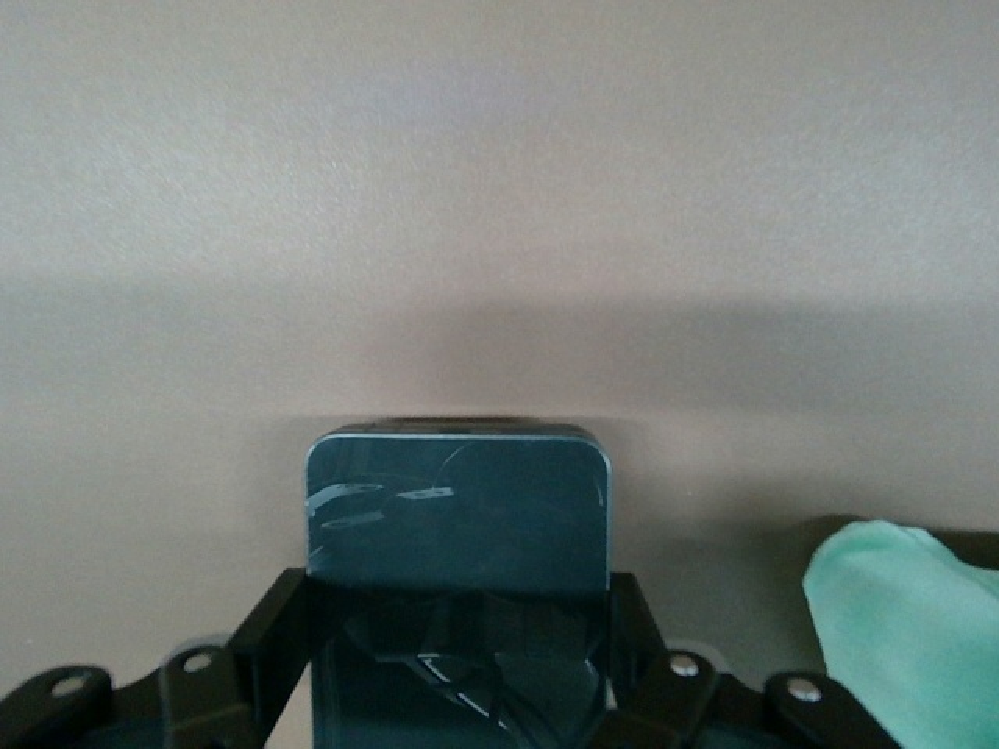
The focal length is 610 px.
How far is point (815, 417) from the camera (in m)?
0.172
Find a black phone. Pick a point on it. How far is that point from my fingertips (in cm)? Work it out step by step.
Where the fingertips would meet: at (463, 596), depth ~ 16.4 cm
Black phone: at (456, 517), depth ~ 14.8 cm
Ahead = object depth - fingertip depth = 14.8 - 16.4 = -1.6 cm
Right of the fingertips ~ -0.1 cm
Down from the fingertips ~ -2.5 cm
Total distance = sqrt(ahead**2 + right**2 + down**2) = sqrt((-1.6)**2 + (-0.1)**2 + (-2.5)**2) = 3.0 cm
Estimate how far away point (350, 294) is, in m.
0.167
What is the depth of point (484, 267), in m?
0.165
